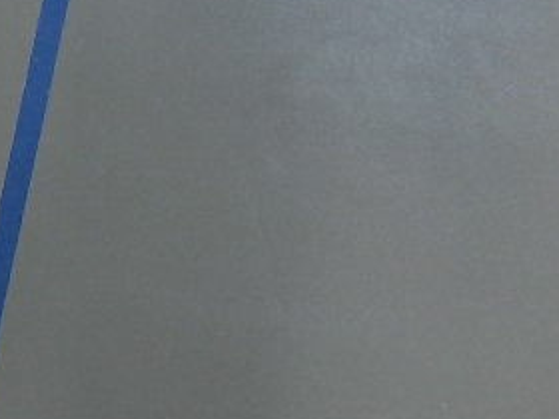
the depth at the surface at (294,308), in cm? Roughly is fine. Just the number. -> 35
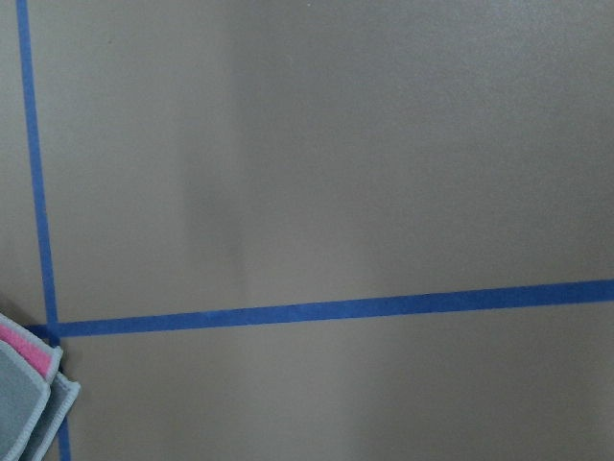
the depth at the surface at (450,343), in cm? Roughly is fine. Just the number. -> 23
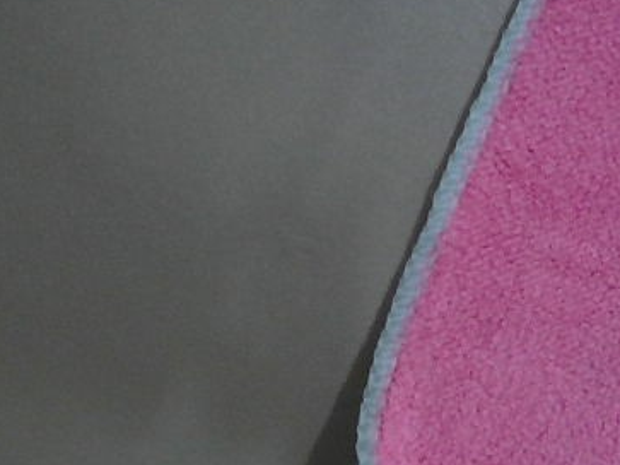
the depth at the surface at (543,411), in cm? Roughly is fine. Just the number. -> 19
